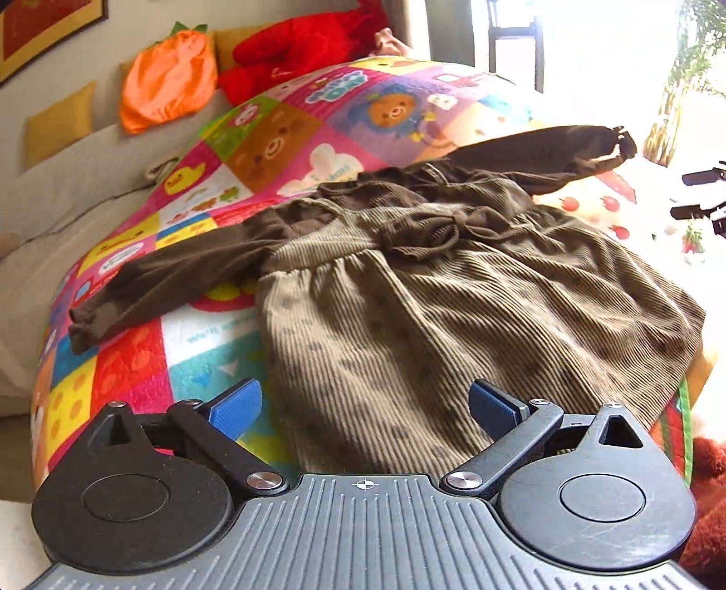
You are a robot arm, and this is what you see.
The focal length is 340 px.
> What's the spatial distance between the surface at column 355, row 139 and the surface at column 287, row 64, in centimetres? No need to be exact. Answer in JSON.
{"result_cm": 53}
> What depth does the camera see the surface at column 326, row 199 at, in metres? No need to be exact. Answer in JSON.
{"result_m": 0.39}
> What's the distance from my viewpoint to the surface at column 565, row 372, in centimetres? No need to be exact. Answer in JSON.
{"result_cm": 18}
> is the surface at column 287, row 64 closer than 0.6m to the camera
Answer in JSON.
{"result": false}
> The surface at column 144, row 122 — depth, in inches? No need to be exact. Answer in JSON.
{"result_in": 32}
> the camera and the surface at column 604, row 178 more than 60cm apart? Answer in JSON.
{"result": false}
